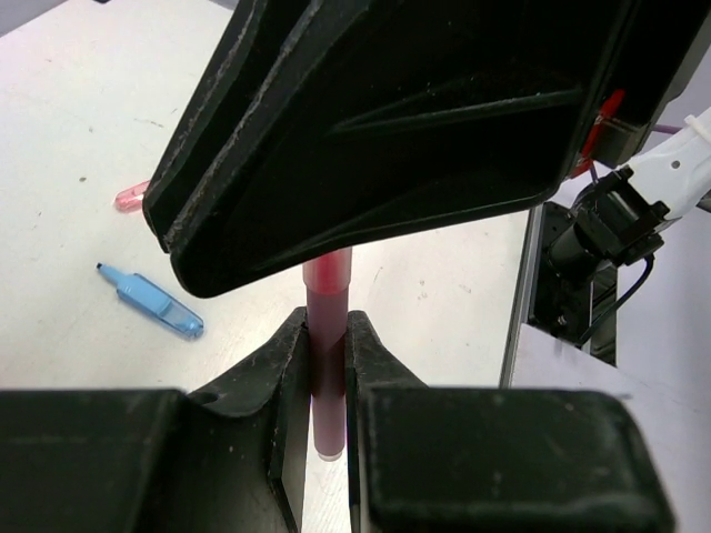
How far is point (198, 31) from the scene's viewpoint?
62.4 centimetres

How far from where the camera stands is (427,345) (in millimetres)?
444

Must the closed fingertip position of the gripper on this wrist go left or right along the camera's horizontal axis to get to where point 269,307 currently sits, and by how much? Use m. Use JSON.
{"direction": "left", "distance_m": 0.071}

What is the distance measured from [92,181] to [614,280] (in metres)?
0.625

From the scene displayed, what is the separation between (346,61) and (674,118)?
0.769m

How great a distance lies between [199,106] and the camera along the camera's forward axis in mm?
84

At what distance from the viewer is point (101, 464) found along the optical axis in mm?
31

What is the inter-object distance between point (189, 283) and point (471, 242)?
48.5 cm

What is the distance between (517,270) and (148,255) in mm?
412

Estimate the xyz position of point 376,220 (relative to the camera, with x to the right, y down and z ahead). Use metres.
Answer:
(0.006, -0.011, 0.097)

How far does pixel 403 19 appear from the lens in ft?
0.221

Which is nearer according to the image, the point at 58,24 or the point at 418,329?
the point at 418,329

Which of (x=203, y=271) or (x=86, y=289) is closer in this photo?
(x=203, y=271)

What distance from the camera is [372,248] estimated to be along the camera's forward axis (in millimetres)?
492

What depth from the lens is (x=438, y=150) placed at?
91 millimetres

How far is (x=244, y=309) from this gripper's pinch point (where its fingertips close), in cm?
28.6

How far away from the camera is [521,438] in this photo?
0.032 metres

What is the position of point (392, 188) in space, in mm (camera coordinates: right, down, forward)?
(10, -18, 94)

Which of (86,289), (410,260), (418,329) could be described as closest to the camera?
(86,289)

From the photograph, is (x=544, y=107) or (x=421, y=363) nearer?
(x=544, y=107)

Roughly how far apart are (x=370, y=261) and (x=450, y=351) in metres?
0.127

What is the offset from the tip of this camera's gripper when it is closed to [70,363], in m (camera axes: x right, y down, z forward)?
(-0.225, 0.061, 0.209)

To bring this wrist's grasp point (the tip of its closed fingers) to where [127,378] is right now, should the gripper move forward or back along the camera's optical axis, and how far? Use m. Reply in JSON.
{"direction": "forward", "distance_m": 0.214}

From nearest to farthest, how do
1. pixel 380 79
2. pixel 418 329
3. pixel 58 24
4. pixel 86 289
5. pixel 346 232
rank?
pixel 380 79
pixel 346 232
pixel 86 289
pixel 418 329
pixel 58 24

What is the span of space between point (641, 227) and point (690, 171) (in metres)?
0.059

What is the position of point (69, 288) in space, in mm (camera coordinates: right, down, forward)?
(-251, 16, 391)

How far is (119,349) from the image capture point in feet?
1.226
